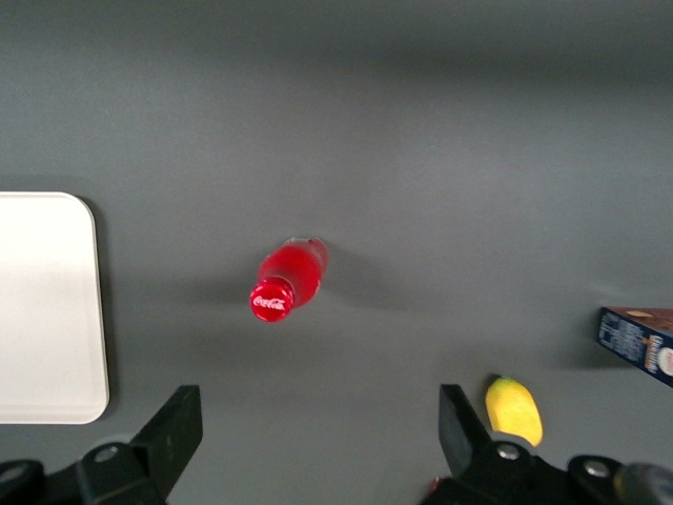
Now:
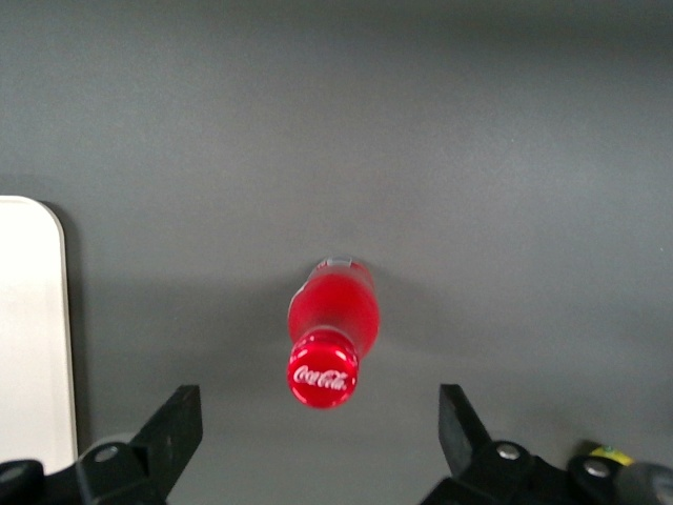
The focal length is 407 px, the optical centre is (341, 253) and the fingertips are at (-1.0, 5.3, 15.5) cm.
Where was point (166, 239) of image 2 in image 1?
[172, 224]
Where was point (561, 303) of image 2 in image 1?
[471, 269]
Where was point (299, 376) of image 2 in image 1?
[256, 301]
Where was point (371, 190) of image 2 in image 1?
[326, 185]
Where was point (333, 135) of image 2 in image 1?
[296, 143]
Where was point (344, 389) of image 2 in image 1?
[283, 310]
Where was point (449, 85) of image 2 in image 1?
[384, 104]
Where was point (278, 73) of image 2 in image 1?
[253, 96]
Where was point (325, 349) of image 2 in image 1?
[273, 288]
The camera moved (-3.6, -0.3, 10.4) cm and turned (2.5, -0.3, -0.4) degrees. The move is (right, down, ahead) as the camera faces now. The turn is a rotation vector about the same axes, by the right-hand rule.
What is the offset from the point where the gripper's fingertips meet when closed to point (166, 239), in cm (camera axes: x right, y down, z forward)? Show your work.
Match in image 1: (172, 224)
Lens distortion: small
Corrected for the turn = (172, 224) rotated by (-2.5, 0.3, 0.4) degrees = (175, 241)
Parallax in x = 175 - 166 = 9 px, too small to triangulate
Estimated depth ~ 31.7 cm
Right of the camera = (x - centre x) * depth / focal length = (166 - 341) * 31.7 / 407 = -13.6 cm
Down from the camera = (y - centre y) * depth / focal length = (239 - 253) * 31.7 / 407 = -1.1 cm
Offset = (right, down, depth) - fingertips = (-13.6, -1.1, 31.7) - (-1.0, 5.3, 15.5) = (-12.6, -6.4, 16.2) cm
Between the fingers? no
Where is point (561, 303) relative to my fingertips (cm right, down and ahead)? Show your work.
Match in image 1: (471, 269)
Lens distortion: small
Corrected for the turn = (471, 269) rotated by (-2.5, 0.3, 0.4) degrees = (474, 288)
Parallax in x = 474 - 561 = -87 px
Pixels from centre = 474 - 341 = 133 px
Depth = (focal length * move right - pixels from centre * move ahead) / parallax = (407 * (-3.6) - 133 * 10.4) / (-87) = (-1465.2 - 1383.2) / (-87) = -2848.4 / (-87) = 32.7 cm
Right of the camera ~ 17.8 cm
Down from the camera ~ 4.1 cm
Offset = (right, down, depth) - fingertips = (17.8, 4.1, 32.7) - (-1.0, 5.3, 15.5) = (18.8, -1.2, 17.2) cm
Between the fingers? no
